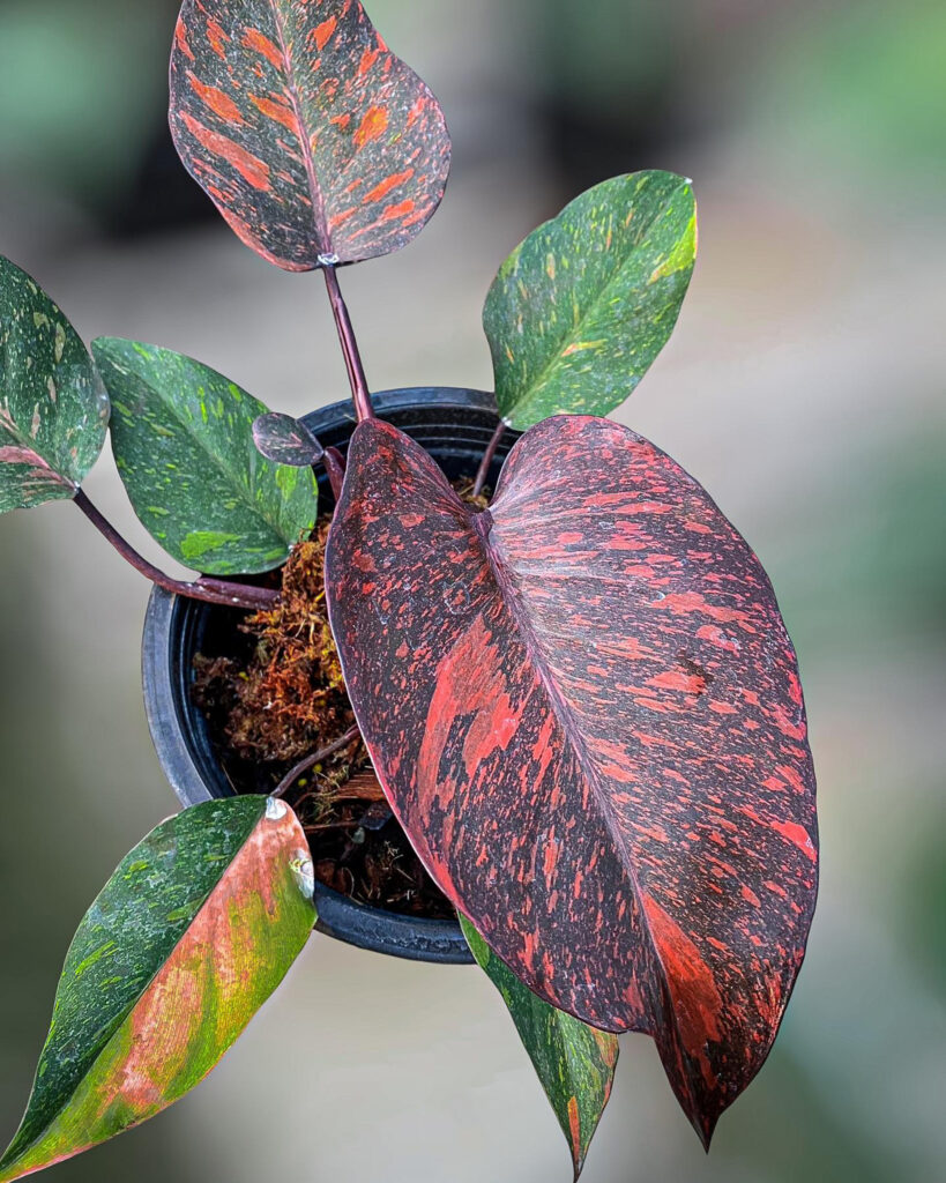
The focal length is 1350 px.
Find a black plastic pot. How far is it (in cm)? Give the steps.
Location: (194, 619)
Endpoints: (321, 931), (374, 396)
Size in the image = √((374 − 321)² + (931 − 396)²) = 538 px
Actual size ≈ 12.4 cm
Depth = focal length × actual size / size in the image = 1350 × 12.4 / 538 = 31.1 cm
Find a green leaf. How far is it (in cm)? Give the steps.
Location: (557, 1050)
Endpoints: (462, 916), (597, 1124)
Size in the image = √((597 − 462)² + (1124 − 916)²) = 248 px
Actual size ≈ 4.7 cm
Depth = focal length × actual size / size in the image = 1350 × 4.7 / 248 = 25.6 cm
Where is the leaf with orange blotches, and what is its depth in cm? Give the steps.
Location: (591, 735)
Endpoints: (379, 422), (751, 1078)
Size in the image = √((751 − 379)² + (1078 − 422)²) = 754 px
Actual size ≈ 12.3 cm
Depth = focal length × actual size / size in the image = 1350 × 12.3 / 754 = 22.0 cm
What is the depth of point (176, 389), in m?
0.296
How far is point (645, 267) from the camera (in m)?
0.293
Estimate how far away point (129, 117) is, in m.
0.429
